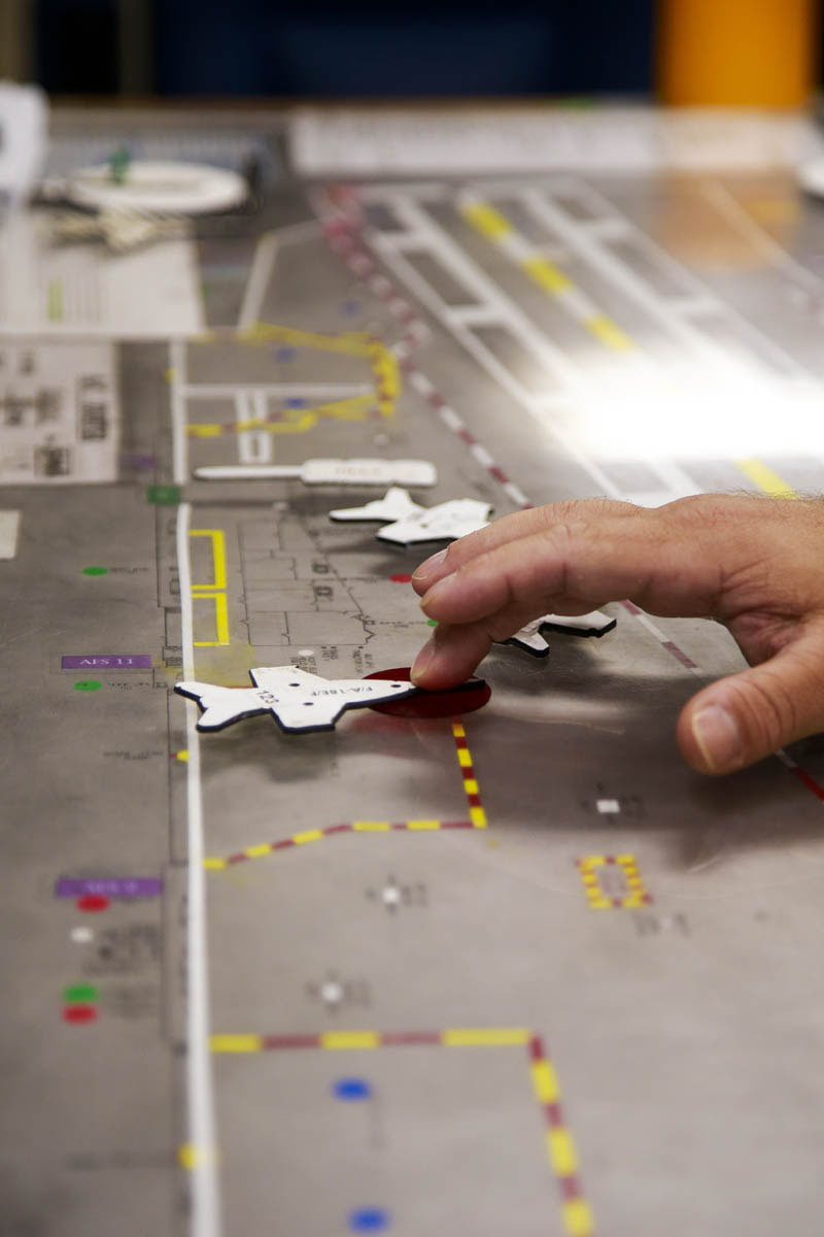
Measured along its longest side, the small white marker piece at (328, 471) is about 4.1 in.
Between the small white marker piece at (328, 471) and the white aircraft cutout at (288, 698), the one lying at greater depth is the small white marker piece.
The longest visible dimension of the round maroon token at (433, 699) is 1.6 in.
